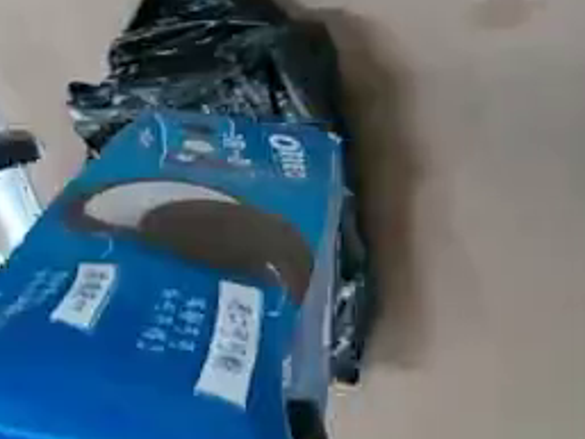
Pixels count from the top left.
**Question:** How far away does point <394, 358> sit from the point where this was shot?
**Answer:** Depth: 0.80 metres.

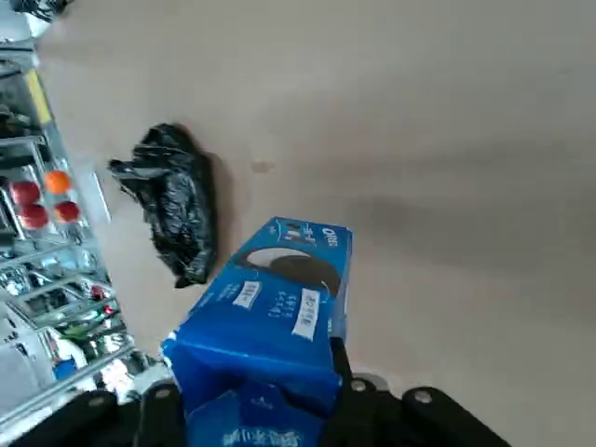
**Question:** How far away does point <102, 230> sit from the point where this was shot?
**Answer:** Depth: 1.33 metres.

